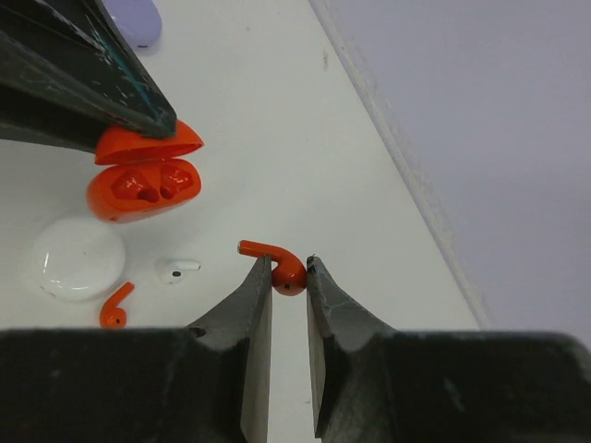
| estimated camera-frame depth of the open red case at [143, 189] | 15.0 centimeters |
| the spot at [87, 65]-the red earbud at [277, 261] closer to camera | The spot at [87, 65] |
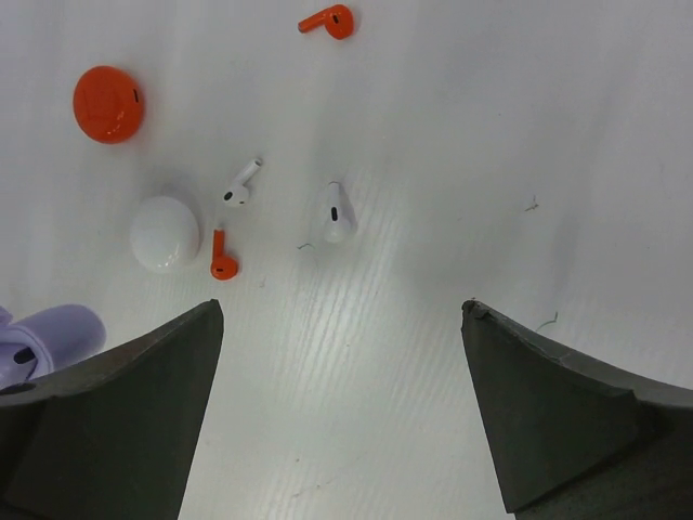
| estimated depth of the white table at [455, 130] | 21.4 centimeters |
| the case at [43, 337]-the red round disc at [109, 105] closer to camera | The case |
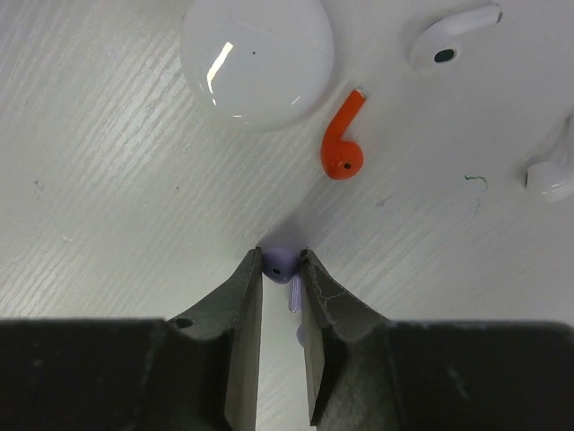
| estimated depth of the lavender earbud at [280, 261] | 14.4 centimeters |
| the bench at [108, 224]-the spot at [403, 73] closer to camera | The spot at [403, 73] |
